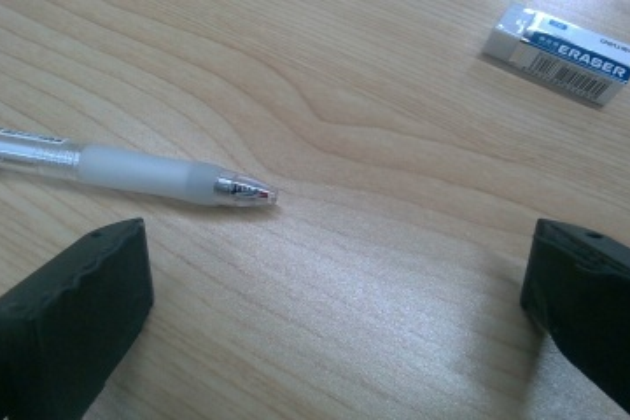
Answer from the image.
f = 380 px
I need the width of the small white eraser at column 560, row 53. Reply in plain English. Looks like 0.7 inches.
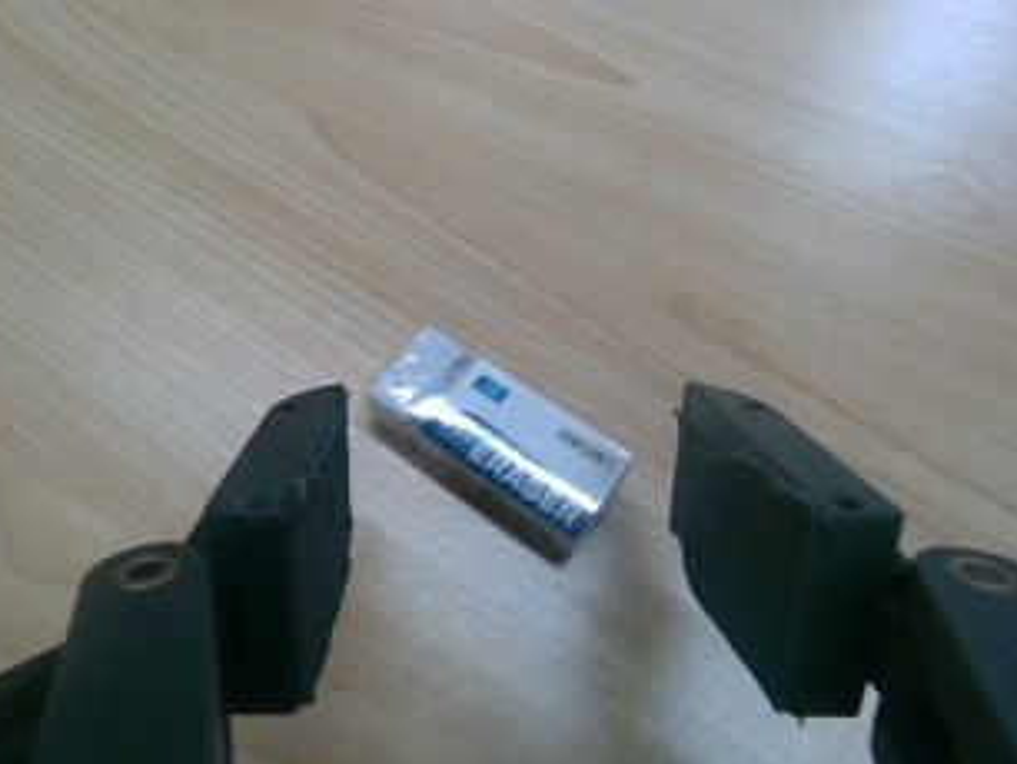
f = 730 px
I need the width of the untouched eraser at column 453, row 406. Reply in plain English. Looks like 0.7 inches.
